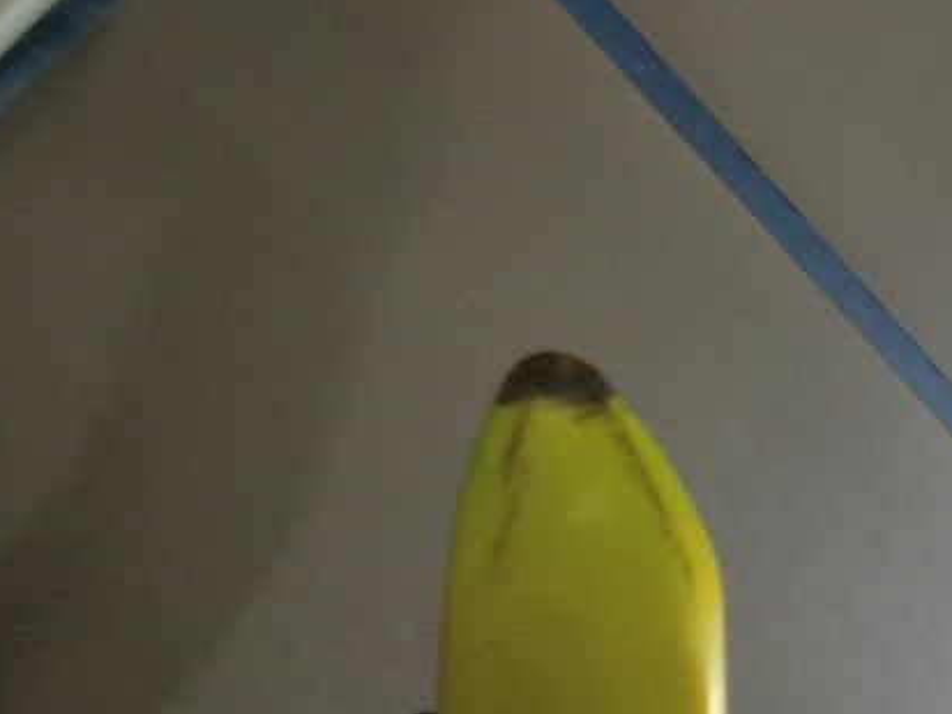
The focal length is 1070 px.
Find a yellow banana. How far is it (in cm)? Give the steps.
Position in the image: (582, 613)
Edge pixels: (452, 551), (711, 551)
Size in pixels = 711 − 452 = 259 px
Actual size ≈ 3.1 cm
Distance from the camera = focal length × actual size / size in pixels = 1070 × 3.1 / 259 = 12.8 cm
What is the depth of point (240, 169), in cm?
22.3
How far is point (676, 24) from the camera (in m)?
0.255
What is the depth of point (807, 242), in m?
0.267
